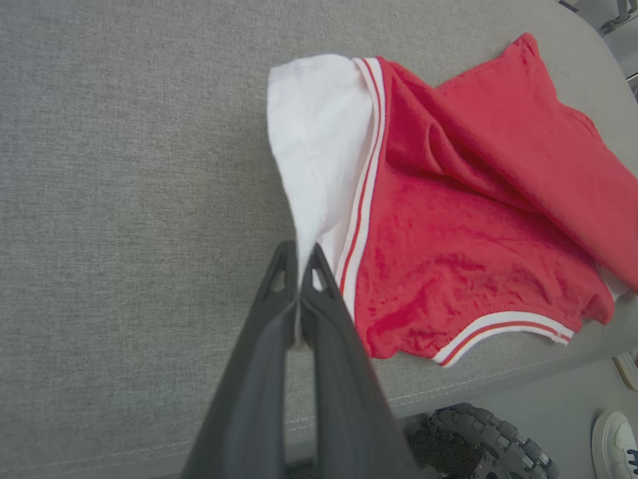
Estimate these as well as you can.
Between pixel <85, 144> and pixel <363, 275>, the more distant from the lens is pixel <363, 275>.
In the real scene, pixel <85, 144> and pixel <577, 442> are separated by 96.2 cm, point to point.
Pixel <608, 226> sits 30.2 cm from the camera.
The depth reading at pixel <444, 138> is 21.2 cm.
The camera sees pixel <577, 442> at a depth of 69.4 cm.
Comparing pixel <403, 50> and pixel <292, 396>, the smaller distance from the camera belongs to pixel <292, 396>.
